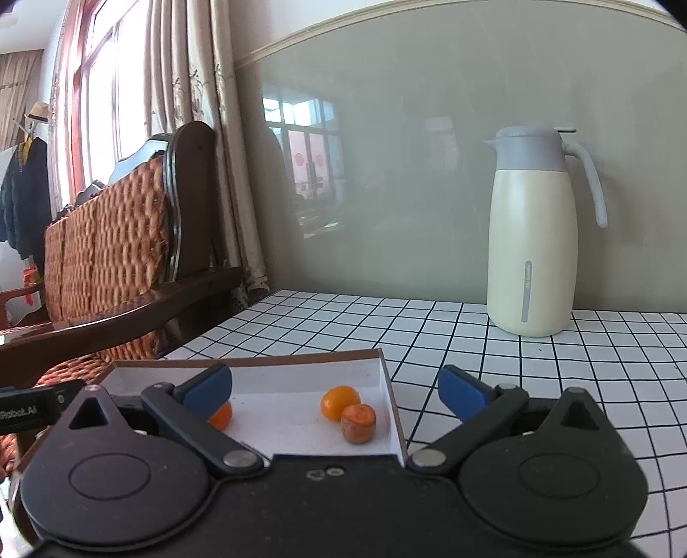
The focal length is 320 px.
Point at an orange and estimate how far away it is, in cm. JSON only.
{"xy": [342, 396], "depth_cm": 27.1}
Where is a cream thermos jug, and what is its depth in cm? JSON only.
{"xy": [533, 221], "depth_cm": 32.7}
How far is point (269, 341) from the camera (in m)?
0.46
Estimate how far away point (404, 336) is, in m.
0.42
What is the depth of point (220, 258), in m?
0.69
